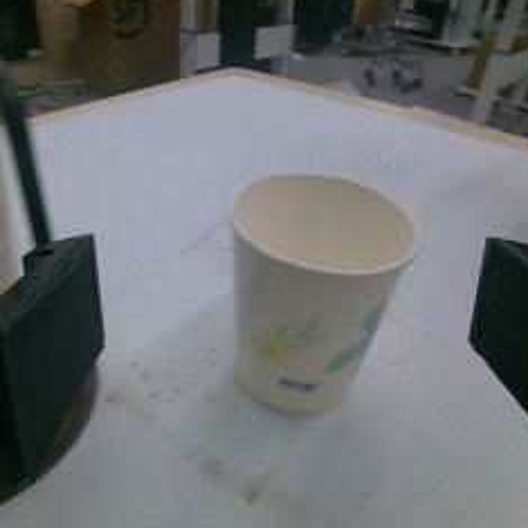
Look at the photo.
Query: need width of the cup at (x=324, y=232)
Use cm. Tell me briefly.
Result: Edge to edge, the cup at (x=324, y=232) spans 5.6 centimetres.
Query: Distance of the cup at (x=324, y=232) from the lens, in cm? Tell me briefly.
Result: Looking through the camera, the cup at (x=324, y=232) is about 21.4 centimetres away.
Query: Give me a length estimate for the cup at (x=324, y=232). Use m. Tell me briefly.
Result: The span of the cup at (x=324, y=232) along its longest direction is 0.100 metres.
